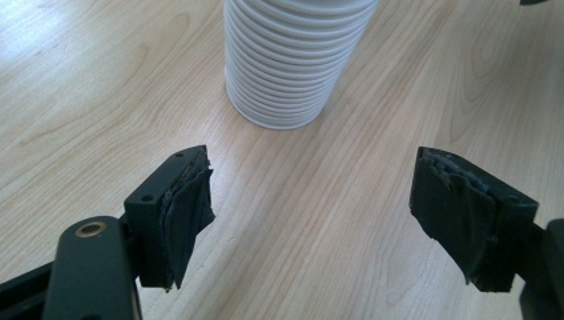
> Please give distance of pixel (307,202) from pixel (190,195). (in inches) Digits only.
4.1
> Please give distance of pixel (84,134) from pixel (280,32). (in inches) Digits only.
5.3
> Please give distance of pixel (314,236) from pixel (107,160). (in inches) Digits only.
5.1
